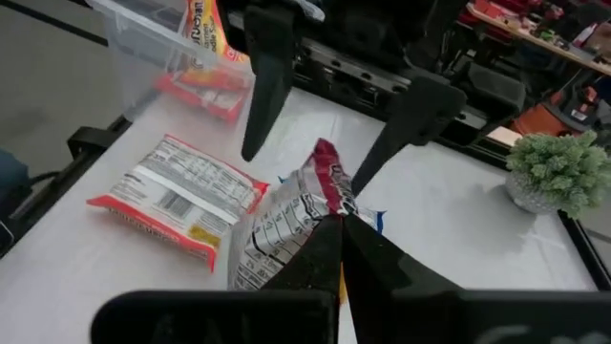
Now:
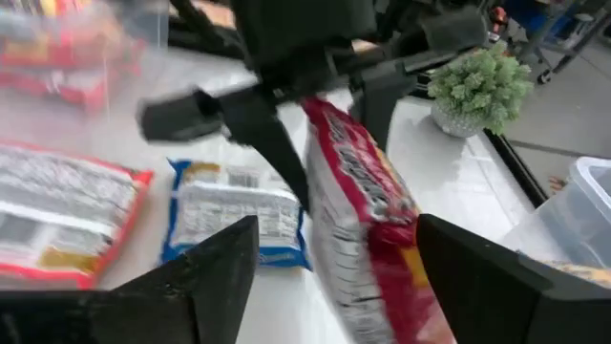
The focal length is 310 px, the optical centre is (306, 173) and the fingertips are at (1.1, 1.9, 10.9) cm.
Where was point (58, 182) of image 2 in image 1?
[206, 176]
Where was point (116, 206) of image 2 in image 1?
[240, 204]
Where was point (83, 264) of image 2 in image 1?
[213, 241]
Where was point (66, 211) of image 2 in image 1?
[209, 200]
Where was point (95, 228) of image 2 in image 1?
[225, 217]
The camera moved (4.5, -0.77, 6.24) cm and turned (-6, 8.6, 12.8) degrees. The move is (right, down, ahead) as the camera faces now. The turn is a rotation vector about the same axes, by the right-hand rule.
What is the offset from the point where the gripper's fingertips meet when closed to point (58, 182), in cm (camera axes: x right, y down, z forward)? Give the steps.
Match in image 1: (206, 176)
Lens distortion: small
With the camera's turn undone = (206, 176) rotated by (6, -8.6, -12.8) degrees = (152, 172)
Shift in x = 152 − 58 = 94 px
Pixels from centre = 152 − 306 = -154 px
Depth = (focal length × move right − pixels from centre × move ahead) ÷ shift = (310 × 4.5 − (-154) × 6.24) ÷ 94 = (1395 − (-960.96)) ÷ 94 = 2355.96 ÷ 94 = 25.1 cm
Right of the camera ≈ -20.3 cm
Down from the camera ≈ 0.7 cm
Offset = (right, down, depth) − fingertips = (-20.3, 0.7, 25.1) − (1.1, 1.9, 10.9) = (-21.4, -1.2, 14.2) cm
If I closed now, would that point be between the fingertips? no
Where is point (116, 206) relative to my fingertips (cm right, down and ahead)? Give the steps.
Match in image 1: (240, 204)
Lens distortion: small
With the camera's turn undone = (240, 204) rotated by (6, -8.6, -12.8) degrees = (196, 192)
Shift in x = 196 − 116 = 80 px
Pixels from centre = 196 − 306 = -110 px
Depth = (focal length × move right − pixels from centre × move ahead) ÷ shift = (310 × 4.5 − (-110) × 6.24) ÷ 80 = (1395 − (-686.4)) ÷ 80 = 2081.4 ÷ 80 = 26.0 cm
Right of the camera = (x − centre x) × depth ÷ focal length = (116 − 306) × 26.0 ÷ 310 = -15.9 cm
Down from the camera = (y − centre y) × depth ÷ focal length = (206 − 173) × 26.0 ÷ 310 = 2.8 cm
Offset = (right, down, depth) − fingertips = (-15.9, 2.8, 26.0) − (1.1, 1.9, 10.9) = (-17.0, 0.9, 15.1) cm
If I closed now, would that point be between the fingertips? no
